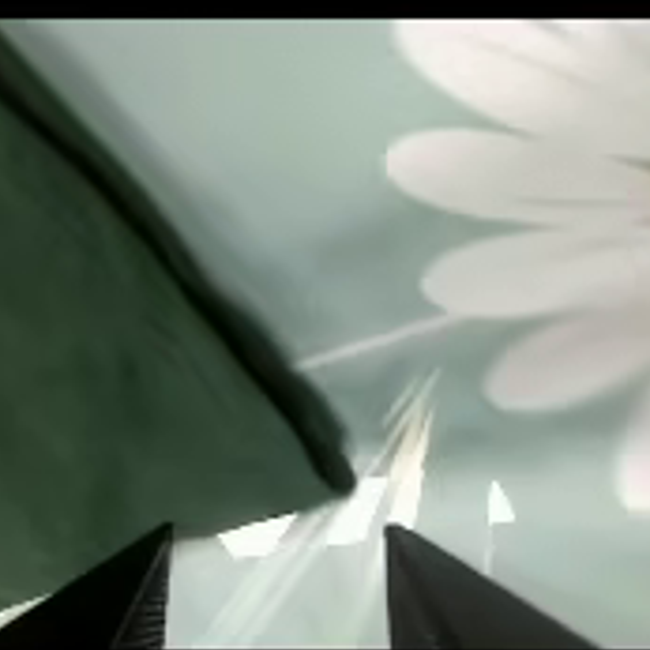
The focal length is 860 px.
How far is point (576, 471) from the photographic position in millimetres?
171

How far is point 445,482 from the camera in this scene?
0.189 m

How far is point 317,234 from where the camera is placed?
16.8 cm

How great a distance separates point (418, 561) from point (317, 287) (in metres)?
0.058

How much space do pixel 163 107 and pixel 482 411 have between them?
3.41 inches

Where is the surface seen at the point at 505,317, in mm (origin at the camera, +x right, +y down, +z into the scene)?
(33, -1, 159)

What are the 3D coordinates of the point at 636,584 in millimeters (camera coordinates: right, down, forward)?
(65, 54, 181)

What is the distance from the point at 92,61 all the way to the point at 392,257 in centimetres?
7.0

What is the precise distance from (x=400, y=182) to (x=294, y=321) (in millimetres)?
42

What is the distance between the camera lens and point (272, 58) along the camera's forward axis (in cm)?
15.2

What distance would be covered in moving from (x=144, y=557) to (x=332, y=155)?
0.280 feet

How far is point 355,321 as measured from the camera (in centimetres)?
17.6

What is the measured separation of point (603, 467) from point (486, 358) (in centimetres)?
3.1

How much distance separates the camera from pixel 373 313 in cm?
17.2

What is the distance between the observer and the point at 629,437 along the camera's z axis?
0.162 metres

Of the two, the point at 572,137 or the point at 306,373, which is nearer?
the point at 572,137

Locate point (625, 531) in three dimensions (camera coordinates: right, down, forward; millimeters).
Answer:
(60, 41, 174)

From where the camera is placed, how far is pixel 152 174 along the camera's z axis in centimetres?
17.9

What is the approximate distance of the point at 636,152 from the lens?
0.133m
